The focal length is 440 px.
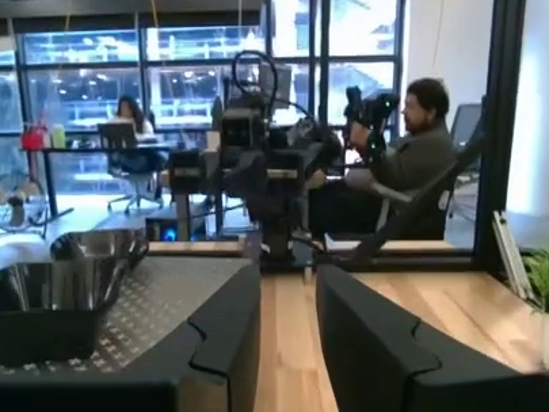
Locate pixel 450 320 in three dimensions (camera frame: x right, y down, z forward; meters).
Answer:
(0.232, 0.151, 0.588)

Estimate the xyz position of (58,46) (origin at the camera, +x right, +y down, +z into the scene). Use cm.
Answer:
(-203.2, -150.1, 402.6)

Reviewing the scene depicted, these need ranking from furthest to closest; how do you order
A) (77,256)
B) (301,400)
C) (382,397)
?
(301,400) > (77,256) > (382,397)

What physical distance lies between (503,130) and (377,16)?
3.759 metres

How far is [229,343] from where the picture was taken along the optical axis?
66mm

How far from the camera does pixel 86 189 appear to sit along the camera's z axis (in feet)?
14.907

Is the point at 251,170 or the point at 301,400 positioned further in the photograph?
the point at 251,170

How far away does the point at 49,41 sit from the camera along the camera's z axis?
4.012 m

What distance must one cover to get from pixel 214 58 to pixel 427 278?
12.486 feet

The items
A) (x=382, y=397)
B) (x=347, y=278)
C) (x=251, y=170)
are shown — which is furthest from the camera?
(x=251, y=170)

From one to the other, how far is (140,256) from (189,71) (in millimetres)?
4053

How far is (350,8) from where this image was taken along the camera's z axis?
13.299ft

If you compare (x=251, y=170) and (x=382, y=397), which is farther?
(x=251, y=170)

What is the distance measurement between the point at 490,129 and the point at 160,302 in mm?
610

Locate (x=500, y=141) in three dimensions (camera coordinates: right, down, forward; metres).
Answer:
(0.360, -0.102, 0.718)

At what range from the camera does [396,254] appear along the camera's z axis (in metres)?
0.807

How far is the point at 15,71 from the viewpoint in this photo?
13.252ft

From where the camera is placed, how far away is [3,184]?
410.8cm

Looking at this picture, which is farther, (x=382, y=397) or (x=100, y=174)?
(x=100, y=174)

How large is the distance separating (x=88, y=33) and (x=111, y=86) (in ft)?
1.681

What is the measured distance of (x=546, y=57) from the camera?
12.063 ft

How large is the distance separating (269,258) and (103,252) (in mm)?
403

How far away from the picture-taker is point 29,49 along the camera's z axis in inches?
158.15
